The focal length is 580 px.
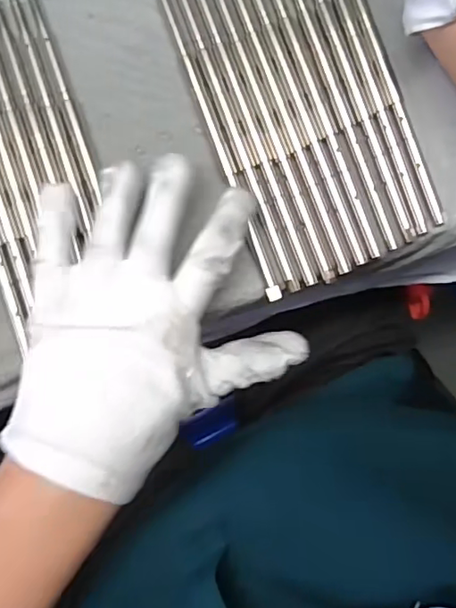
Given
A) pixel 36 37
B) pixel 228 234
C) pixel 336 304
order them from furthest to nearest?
1. pixel 336 304
2. pixel 36 37
3. pixel 228 234

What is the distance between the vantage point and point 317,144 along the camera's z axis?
31.5 cm

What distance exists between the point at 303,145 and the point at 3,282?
0.593 feet

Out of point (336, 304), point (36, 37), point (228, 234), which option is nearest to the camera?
point (228, 234)

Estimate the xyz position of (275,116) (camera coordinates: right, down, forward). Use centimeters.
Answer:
(2.7, -10.6, 31.5)

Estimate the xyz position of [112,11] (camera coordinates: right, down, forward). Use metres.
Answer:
(-0.068, -0.171, 0.321)

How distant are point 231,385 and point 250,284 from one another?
57 mm

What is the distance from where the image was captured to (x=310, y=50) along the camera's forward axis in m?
0.315

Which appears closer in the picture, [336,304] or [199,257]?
[199,257]

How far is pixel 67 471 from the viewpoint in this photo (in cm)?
25.5

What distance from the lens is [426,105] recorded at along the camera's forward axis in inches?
12.52

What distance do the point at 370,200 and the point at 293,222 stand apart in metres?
0.045

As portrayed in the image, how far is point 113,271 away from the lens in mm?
287

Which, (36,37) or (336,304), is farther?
(336,304)

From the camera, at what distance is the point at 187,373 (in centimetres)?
28.2

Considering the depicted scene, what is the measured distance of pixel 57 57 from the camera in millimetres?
319

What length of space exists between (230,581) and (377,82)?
0.846 feet

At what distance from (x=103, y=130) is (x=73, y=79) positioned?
0.035m

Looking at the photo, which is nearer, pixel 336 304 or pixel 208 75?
pixel 208 75

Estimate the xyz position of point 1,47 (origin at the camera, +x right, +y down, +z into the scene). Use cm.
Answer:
(-12.9, -14.7, 31.9)

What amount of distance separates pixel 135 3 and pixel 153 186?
0.121 m

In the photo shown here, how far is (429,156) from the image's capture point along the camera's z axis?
32.1cm

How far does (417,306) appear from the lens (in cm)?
50.7
